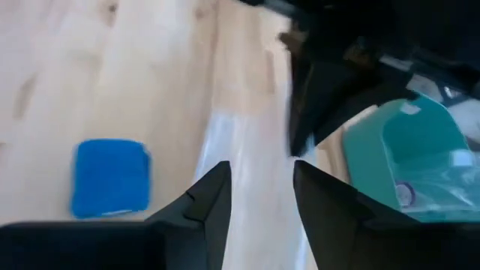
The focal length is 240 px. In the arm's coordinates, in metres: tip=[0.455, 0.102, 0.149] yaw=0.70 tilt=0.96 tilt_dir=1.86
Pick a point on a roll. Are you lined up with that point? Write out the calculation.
Roll: pixel (111, 176)
Going straight down, the gripper lands at: (168, 220)
Gap right in the image: about -0.058 m
Gap up in the image: about 0.019 m
Image right, in the arm's axes = (cos(yaw), sin(yaw)) = (cos(0.70), sin(0.70)) = (0.765, 0.644)
Image up, in the arm's axes = (-sin(yaw), cos(yaw)) = (-0.644, 0.765)
Move = gap right * image right + gap up * image up = -0.058 * (0.765, 0.644) + 0.019 * (-0.644, 0.765) = (-0.057, -0.023) m
Target = tip + move = (0.455, 0.102) + (-0.057, -0.023) = (0.398, 0.079) m
Distance to move = sqrt((-0.057)^2 + (-0.023)^2) = 0.061 m
Lined up (within 0.02 m)? 0.061 >= 0.02, so no
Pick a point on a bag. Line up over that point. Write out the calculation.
Bag: pixel (244, 151)
Going straight down, the gripper lands at: (168, 220)
Gap right in the image: about 0.083 m
Gap up in the image: about 0.091 m
Image right, in the arm's axes = (cos(yaw), sin(yaw)) = (cos(0.70), sin(0.70)) = (0.765, 0.644)
Image up, in the arm's axes = (-sin(yaw), cos(yaw)) = (-0.644, 0.765)
Move = gap right * image right + gap up * image up = 0.083 * (0.765, 0.644) + 0.091 * (-0.644, 0.765) = (0.005, 0.123) m
Target = tip + move = (0.455, 0.102) + (0.005, 0.123) = (0.460, 0.225) m
Distance to move = sqrt(0.005^2 + 0.123^2) = 0.123 m
Lined up already (within 0.02 m)? 0.123 >= 0.02, so no
